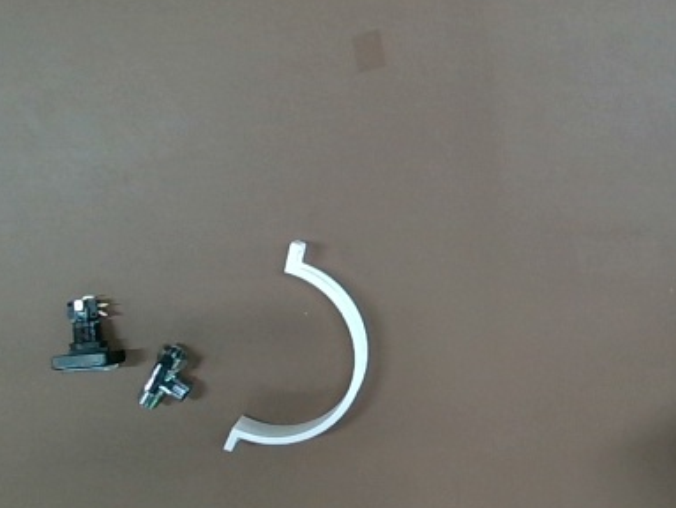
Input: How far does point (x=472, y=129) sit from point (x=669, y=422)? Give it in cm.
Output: 29.6 centimetres
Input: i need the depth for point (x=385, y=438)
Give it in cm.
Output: 59.2 centimetres
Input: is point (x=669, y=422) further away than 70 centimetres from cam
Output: No
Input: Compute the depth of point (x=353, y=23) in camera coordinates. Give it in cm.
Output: 55.6 centimetres
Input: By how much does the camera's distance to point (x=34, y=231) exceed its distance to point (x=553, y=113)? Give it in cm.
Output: 9.9 centimetres
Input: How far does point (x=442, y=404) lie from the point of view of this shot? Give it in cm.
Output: 57.8 centimetres
